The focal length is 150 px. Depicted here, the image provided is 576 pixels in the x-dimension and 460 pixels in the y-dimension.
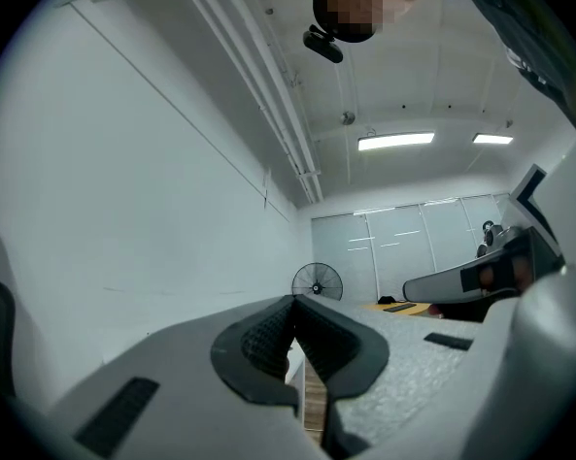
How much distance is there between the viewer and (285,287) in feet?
6.72

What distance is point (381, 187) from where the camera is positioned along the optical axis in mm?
2655

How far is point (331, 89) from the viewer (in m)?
1.80

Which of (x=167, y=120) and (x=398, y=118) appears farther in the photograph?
(x=398, y=118)

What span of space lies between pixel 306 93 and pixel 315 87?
0.18m

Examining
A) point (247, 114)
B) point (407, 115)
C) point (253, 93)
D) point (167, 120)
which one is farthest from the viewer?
point (407, 115)

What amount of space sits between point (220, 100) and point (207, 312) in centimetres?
188.4

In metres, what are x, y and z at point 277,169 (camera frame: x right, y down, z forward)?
(-0.182, -1.022, 2.353)

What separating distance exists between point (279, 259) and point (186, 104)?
194.7 cm

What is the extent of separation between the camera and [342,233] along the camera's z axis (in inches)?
105.15

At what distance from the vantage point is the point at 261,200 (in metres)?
1.76

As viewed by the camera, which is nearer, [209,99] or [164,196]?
[164,196]

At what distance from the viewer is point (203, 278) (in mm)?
883

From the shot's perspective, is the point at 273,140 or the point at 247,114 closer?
the point at 247,114

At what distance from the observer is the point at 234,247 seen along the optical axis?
1.22m

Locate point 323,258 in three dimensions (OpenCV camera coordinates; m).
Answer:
(0.658, 0.530, 2.640)

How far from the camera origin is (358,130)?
2.31 meters

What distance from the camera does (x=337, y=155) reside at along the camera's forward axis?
2972 millimetres

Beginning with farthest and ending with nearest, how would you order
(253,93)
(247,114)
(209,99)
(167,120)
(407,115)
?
(407,115), (247,114), (253,93), (209,99), (167,120)

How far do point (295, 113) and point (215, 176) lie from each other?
3.580 feet

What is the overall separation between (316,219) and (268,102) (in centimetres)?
218.8

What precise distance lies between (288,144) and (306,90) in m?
1.27

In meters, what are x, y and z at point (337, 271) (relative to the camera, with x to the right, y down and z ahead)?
(0.874, 0.738, 2.494)
